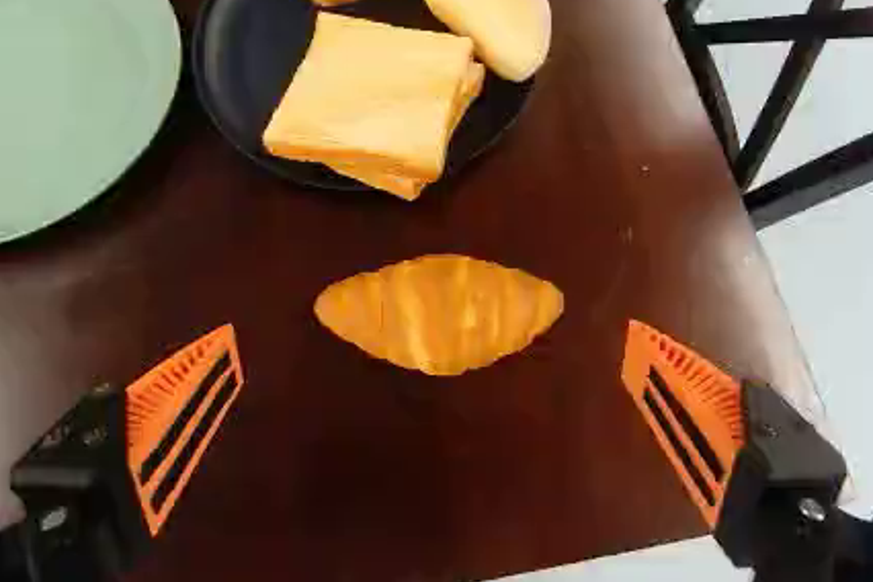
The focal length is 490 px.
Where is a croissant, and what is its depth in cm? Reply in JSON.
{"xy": [441, 314], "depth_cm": 26.2}
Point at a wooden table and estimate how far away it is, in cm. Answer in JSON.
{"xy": [382, 542], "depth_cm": 26.4}
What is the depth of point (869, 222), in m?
1.12
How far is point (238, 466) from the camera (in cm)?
27.6
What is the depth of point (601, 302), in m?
0.31
